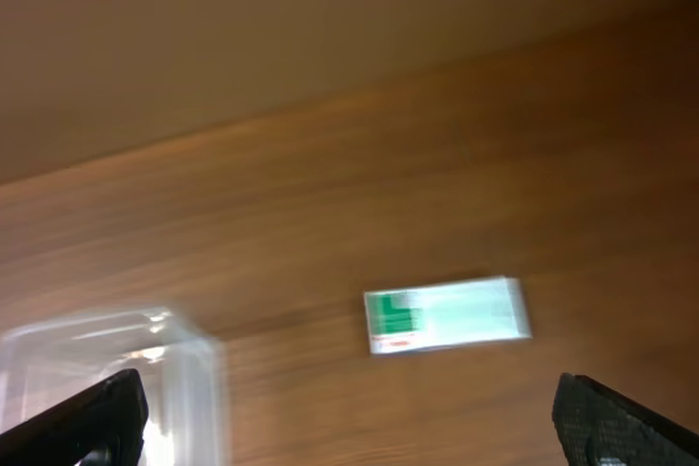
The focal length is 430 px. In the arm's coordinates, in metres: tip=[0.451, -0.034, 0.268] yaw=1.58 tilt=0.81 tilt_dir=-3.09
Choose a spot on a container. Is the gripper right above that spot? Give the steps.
Container: pixel (55, 356)
Where the gripper would land: (375, 402)
Gap right in the image ≈ -0.288 m
Gap up in the image ≈ 0.037 m
Image right, in the arm's axes = (cos(yaw), sin(yaw)) = (cos(1.58), sin(1.58)) = (-0.009, 1.000)
Image up, in the arm's axes = (-sin(yaw), cos(yaw)) = (-1.000, -0.009)
Move = gap right × image right + gap up × image up = -0.288 × (-0.009, 1.000) + 0.037 × (-1.000, -0.009) = (-0.034, -0.288) m
New position = tip + move = (0.451, -0.034) + (-0.034, -0.288) = (0.417, -0.322) m
Length of the move = √((-0.034)² + (-0.288)²) = 0.290 m
Lined up (within 0.02 m)? 0.290 ≥ 0.02, so no
